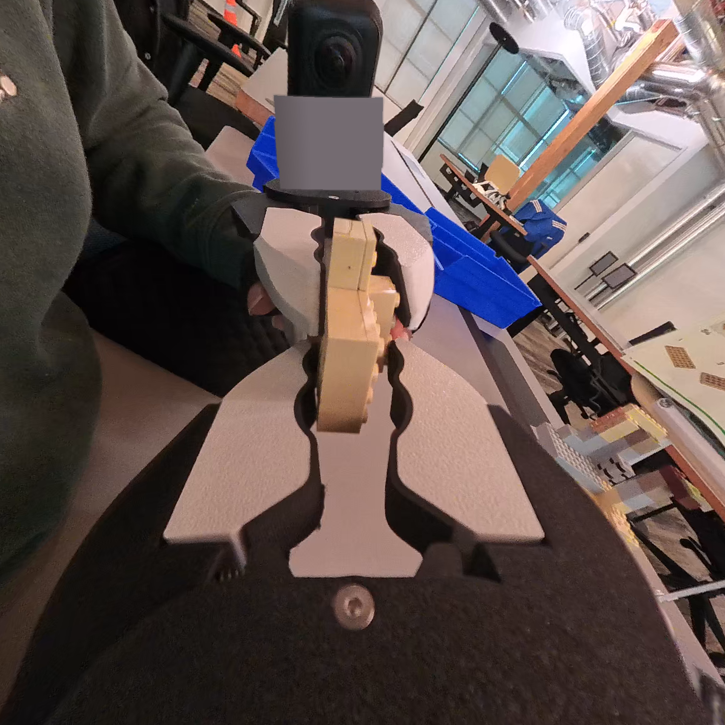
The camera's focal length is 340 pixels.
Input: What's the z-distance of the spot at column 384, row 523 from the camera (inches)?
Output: The spot at column 384, row 523 sits 11.0 inches from the camera.
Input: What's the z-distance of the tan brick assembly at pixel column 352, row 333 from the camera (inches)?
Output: The tan brick assembly at pixel column 352, row 333 sits 3.5 inches from the camera.
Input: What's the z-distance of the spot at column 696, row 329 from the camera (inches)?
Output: The spot at column 696, row 329 sits 18.2 inches from the camera.
